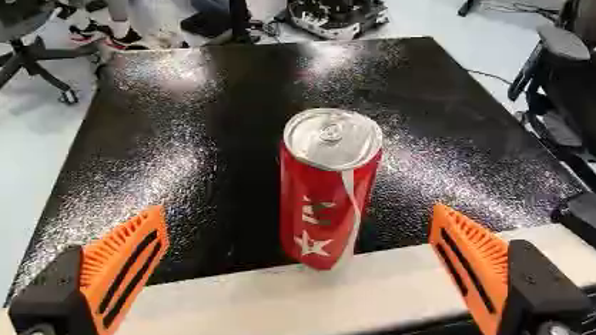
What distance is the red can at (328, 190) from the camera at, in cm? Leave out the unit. 18.0
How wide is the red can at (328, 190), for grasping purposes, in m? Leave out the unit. 0.052
